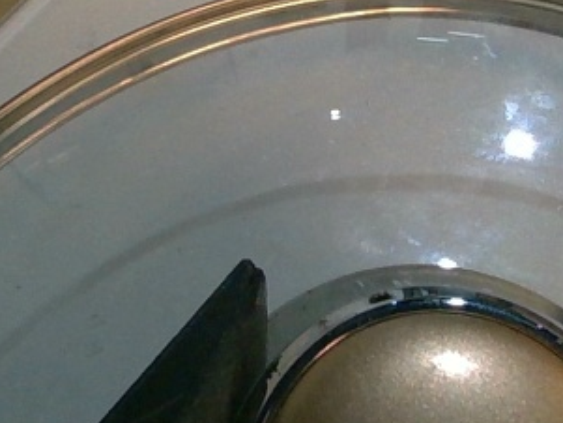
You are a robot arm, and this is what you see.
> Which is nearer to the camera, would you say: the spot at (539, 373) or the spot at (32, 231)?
spot at (539, 373)
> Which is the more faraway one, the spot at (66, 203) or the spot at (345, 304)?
spot at (66, 203)
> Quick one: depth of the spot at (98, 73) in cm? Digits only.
17.5
